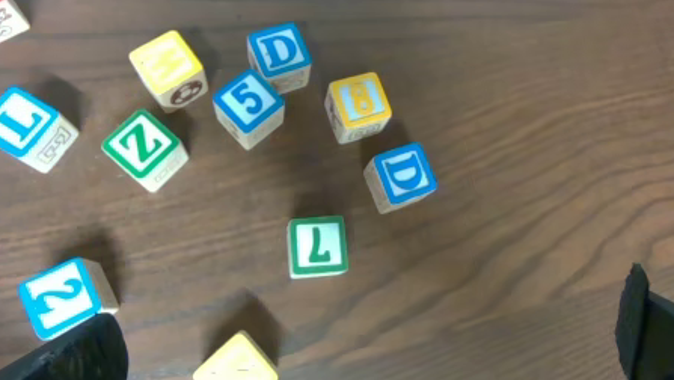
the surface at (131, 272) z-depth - 27.9 cm
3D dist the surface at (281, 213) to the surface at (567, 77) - 23.3 cm
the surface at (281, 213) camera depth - 29.8 cm
